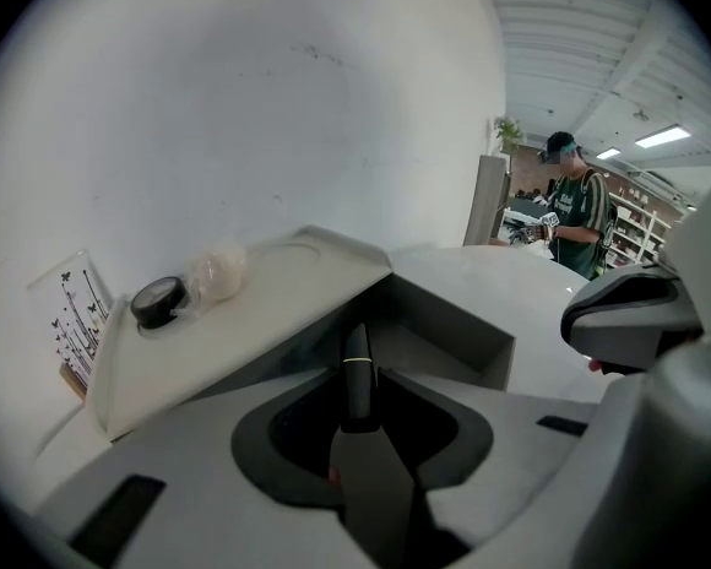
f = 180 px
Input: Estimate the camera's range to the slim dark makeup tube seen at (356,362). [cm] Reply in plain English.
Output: Around 11.0 centimeters.
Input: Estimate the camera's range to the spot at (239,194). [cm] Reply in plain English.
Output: Around 16.4 centimeters.
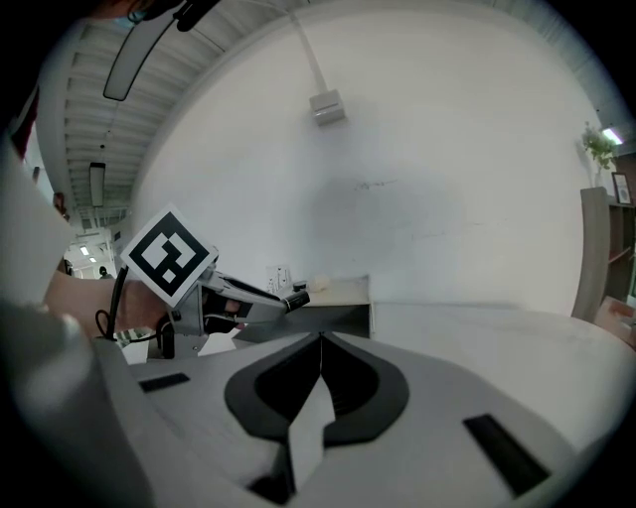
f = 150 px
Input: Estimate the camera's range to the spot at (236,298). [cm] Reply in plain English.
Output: Around 14.4 centimeters.
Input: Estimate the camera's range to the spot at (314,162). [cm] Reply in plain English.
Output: Around 38.6 centimeters.
